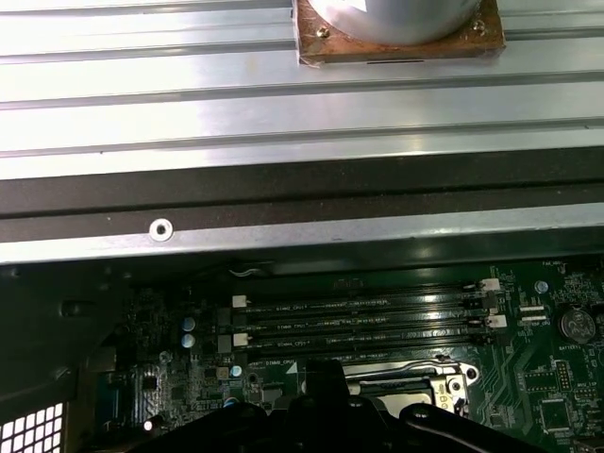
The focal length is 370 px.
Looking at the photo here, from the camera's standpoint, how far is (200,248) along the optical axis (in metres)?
0.080

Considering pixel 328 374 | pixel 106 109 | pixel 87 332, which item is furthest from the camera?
pixel 106 109

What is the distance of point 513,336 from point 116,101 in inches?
12.28

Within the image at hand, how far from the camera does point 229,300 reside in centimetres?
22.1

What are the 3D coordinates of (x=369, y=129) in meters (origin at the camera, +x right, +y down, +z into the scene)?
(0.049, -0.073, 0.270)

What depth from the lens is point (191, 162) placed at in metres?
0.263

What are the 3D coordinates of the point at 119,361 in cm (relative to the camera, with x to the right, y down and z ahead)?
(-9.8, 7.0, 19.8)

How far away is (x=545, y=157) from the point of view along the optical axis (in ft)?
0.272

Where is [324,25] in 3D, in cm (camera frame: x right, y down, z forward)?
(1.6, -15.4, 27.9)

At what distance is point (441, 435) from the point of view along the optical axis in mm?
98

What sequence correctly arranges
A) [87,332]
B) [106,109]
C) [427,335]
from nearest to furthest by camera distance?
1. [87,332]
2. [427,335]
3. [106,109]

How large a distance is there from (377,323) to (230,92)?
7.60 inches

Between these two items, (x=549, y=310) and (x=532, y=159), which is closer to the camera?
(x=532, y=159)

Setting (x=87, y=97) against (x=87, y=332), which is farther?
(x=87, y=97)

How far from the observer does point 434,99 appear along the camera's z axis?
27.7cm

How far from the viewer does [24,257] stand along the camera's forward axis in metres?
0.078

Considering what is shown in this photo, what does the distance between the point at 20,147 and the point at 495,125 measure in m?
0.344

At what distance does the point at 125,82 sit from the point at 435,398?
0.299 metres

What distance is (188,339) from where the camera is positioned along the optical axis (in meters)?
0.209

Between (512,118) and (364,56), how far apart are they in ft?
0.390

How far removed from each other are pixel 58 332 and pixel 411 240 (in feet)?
0.419

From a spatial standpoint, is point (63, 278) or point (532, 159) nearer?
point (532, 159)

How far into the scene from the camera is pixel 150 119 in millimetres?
271
